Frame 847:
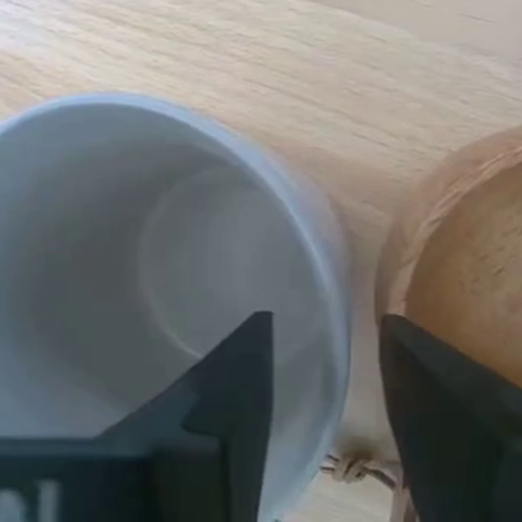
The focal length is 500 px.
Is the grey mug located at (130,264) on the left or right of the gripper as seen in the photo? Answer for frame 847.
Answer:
Looks like left.
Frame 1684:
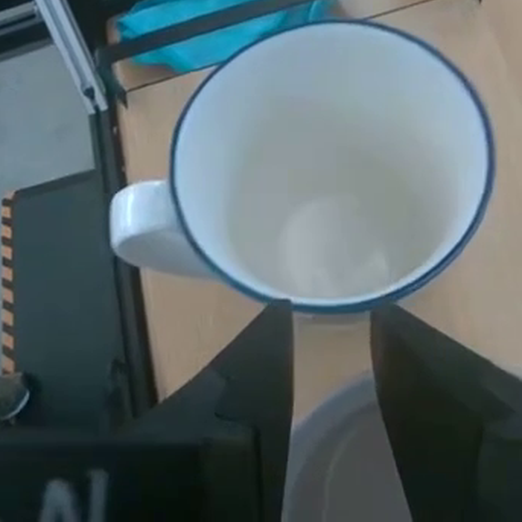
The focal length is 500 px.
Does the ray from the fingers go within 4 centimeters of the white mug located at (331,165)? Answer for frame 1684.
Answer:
Yes
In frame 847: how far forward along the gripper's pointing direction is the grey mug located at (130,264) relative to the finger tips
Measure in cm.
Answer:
About 8.2 centimeters.
